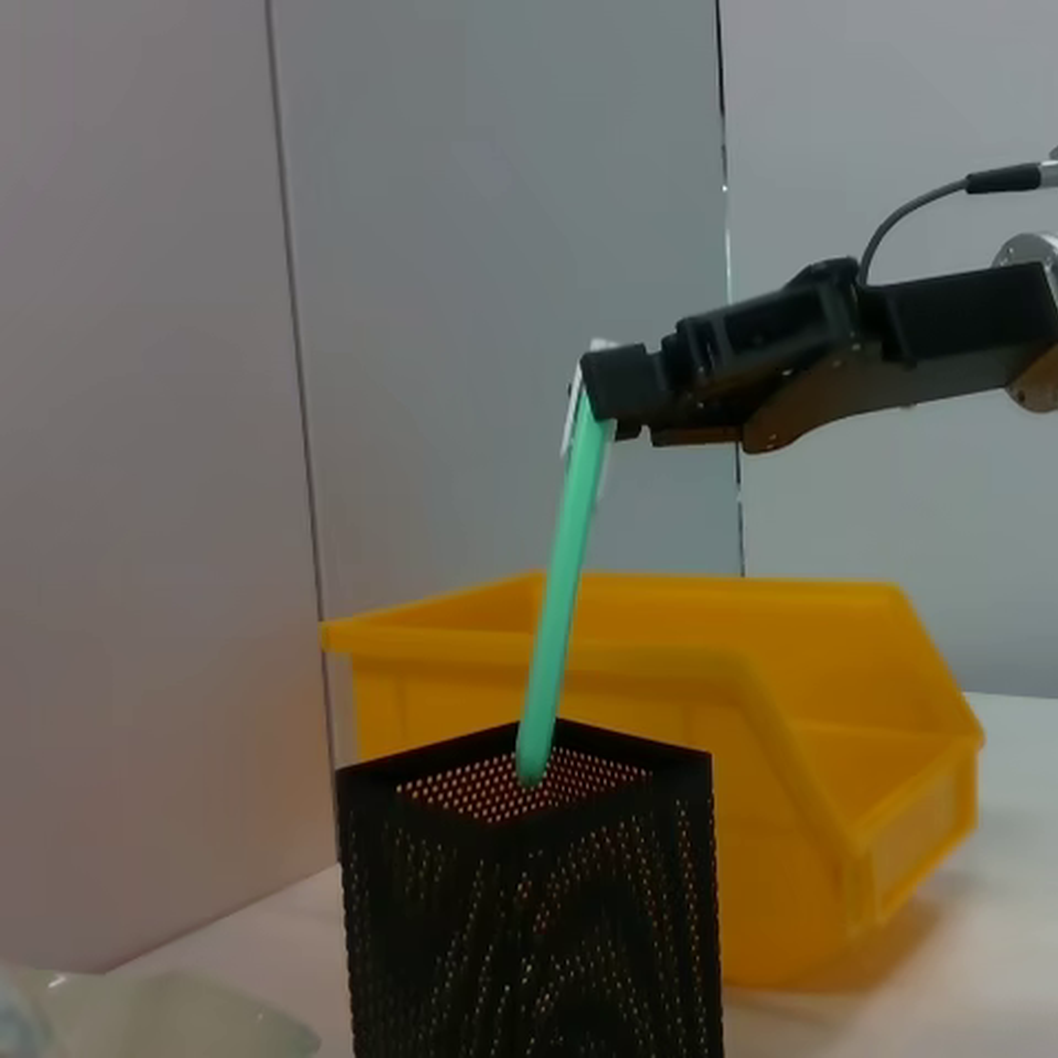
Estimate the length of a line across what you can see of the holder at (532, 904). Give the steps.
True size ≈ 9.7 cm
Edge pixels: (344, 899), (716, 886)
Size in pixels = √((716 − 344)² + (899 − 886)²) = 372 px
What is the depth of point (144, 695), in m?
0.515
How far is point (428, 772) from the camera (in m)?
0.372
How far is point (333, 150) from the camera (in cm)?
59.9
